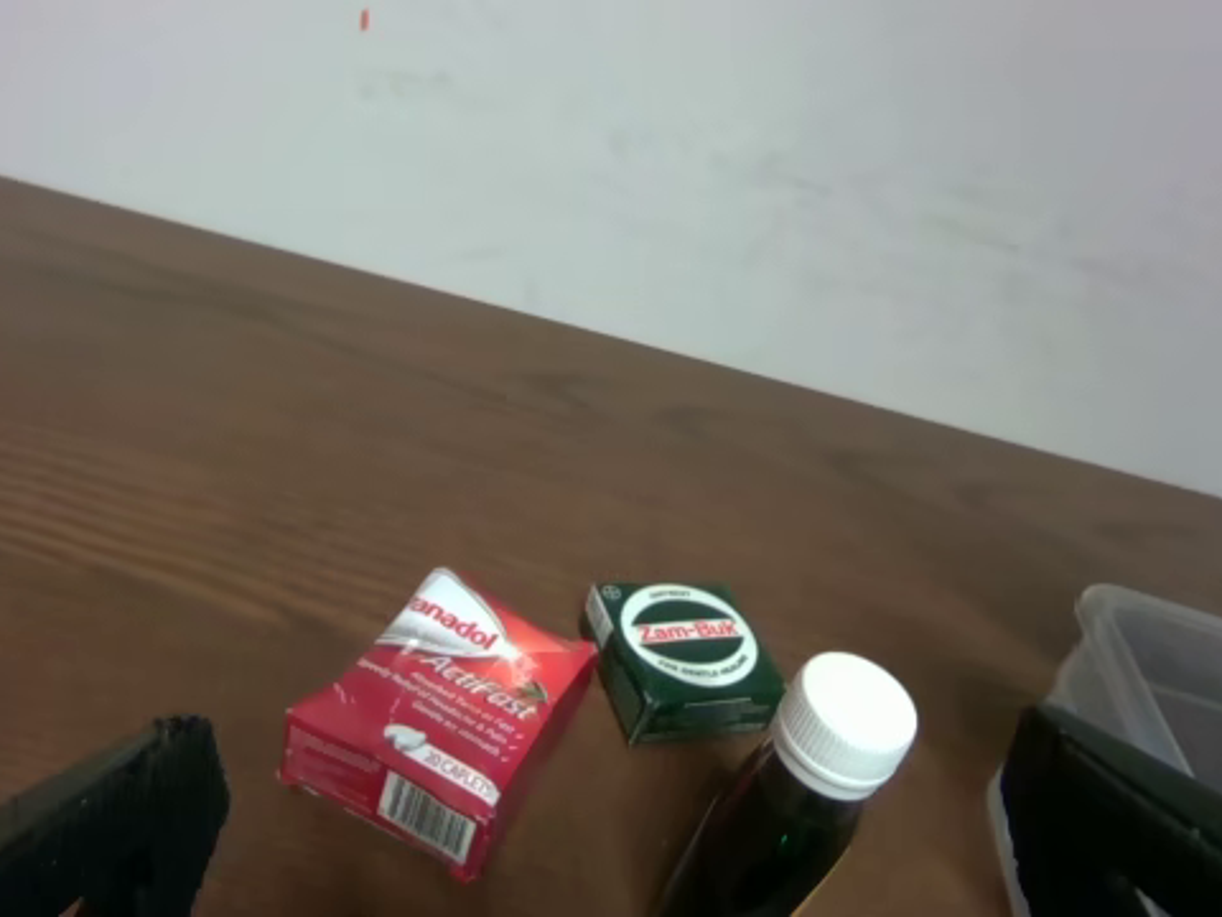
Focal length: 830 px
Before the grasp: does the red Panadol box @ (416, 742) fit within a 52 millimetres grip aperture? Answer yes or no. no
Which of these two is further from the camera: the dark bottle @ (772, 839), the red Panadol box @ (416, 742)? That's the red Panadol box.
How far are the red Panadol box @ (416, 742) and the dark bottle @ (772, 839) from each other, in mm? The distance is about 109 millimetres.
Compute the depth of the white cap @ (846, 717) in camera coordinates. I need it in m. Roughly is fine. I'd say 0.19 metres.
